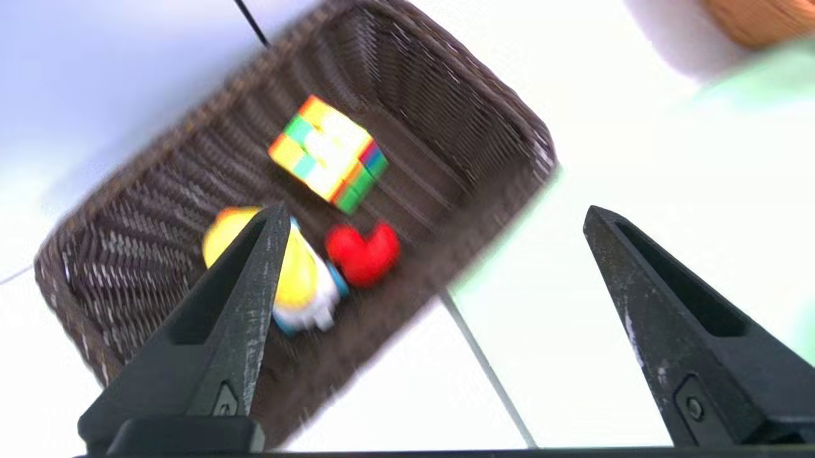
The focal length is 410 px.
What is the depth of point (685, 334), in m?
0.079
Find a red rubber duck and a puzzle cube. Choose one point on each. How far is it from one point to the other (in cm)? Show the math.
Red rubber duck: pixel (363, 254), depth ≈ 30.1 cm
Puzzle cube: pixel (328, 152), depth ≈ 30.6 cm
Offset across the image ≈ 8.0 cm
Depth offset = 30.6 - 30.1 = 0.5 cm
Total distance = √(offset across the image² + depth offset²) = √(8.0² + 0.5²) = 8.0 cm
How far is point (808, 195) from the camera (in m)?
0.319
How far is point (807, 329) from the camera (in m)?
0.298
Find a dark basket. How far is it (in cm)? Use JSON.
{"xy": [446, 114], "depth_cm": 31.2}
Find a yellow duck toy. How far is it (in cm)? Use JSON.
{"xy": [299, 274], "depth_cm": 27.6}
